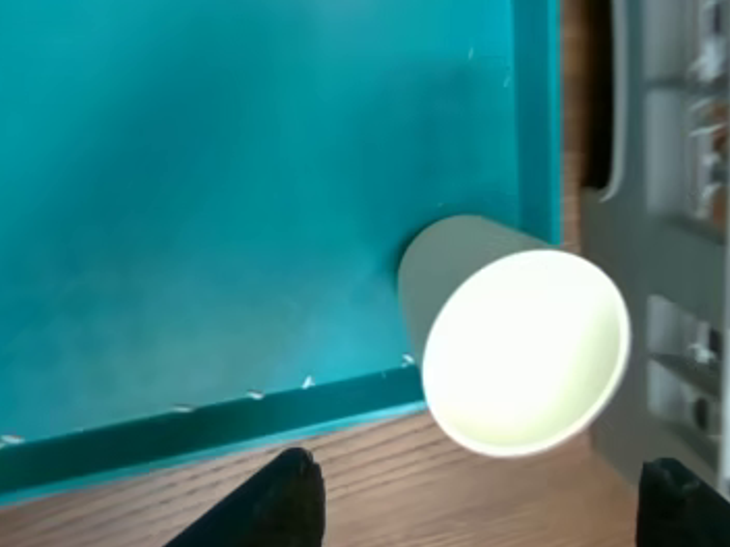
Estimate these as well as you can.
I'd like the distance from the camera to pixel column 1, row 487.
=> 29.1 cm.
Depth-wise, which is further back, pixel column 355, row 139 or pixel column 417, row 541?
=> Pixel column 417, row 541 lies farther out.
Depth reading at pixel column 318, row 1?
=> Approximately 25.6 cm.
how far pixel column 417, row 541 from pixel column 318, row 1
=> That's roughly 26.7 cm.
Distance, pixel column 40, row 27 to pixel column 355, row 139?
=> Straight line: 11.4 cm.
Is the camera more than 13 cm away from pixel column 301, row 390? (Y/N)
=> Y.
